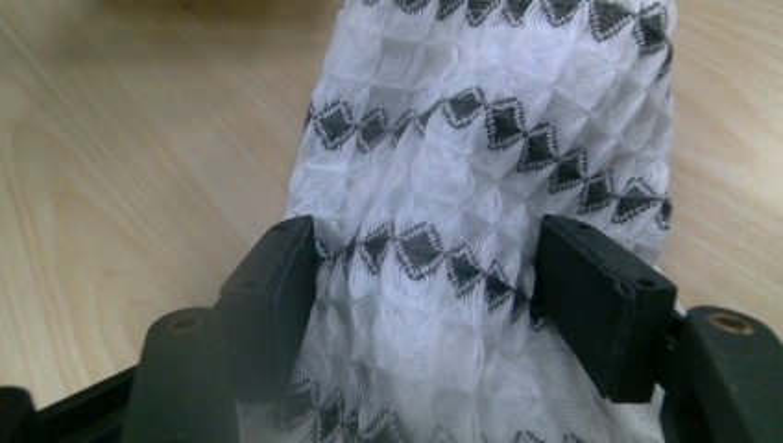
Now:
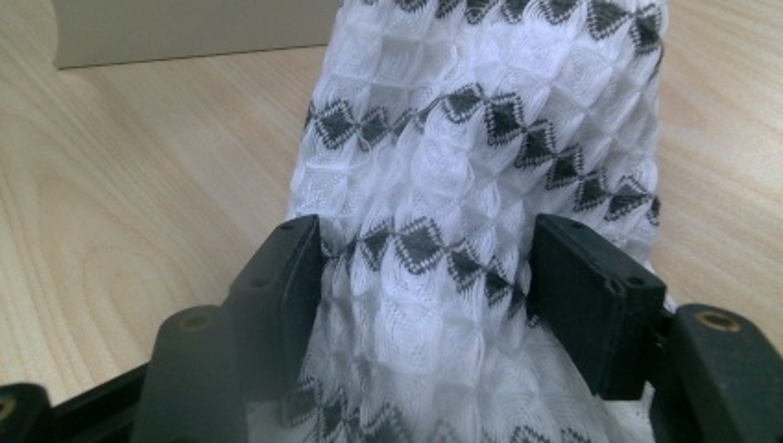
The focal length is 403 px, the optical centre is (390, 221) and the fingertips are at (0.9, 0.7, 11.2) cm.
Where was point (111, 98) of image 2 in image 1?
[126, 106]
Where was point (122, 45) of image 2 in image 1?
[138, 49]
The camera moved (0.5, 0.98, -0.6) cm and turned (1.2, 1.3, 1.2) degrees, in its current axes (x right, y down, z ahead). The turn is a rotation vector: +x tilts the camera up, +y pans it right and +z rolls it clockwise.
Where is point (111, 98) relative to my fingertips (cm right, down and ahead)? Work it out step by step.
In image 1: (126, 106)
Lens distortion: small
Corrected for the turn = (126, 106) rotated by (-1.2, -1.3, -1.2) degrees = (112, 119)
Disparity in y = 119 − 98 = 21 px
Pixels from centre = 119 − 221 = -102 px
Depth = (focal length × move down − pixels from centre × move ahead) ÷ disparity = (403 × 0.98 − (-102) × (-0.6)) ÷ 21 = (394.94 − 61.2) ÷ 21 = 333.74 ÷ 21 = 15.9 cm
Right of the camera = (x − centre x) × depth ÷ focal length = (111 − 390) × 15.9 ÷ 403 = -11.0 cm
Down from the camera = (y − centre y) × depth ÷ focal length = (98 − 221) × 15.9 ÷ 403 = -4.9 cm
Offset = (right, down, depth) − fingertips = (-11.0, -4.9, 15.9) − (0.9, 0.7, 11.2) = (-11.9, -5.6, 4.7) cm
Would closing now pinch that exact spot? no
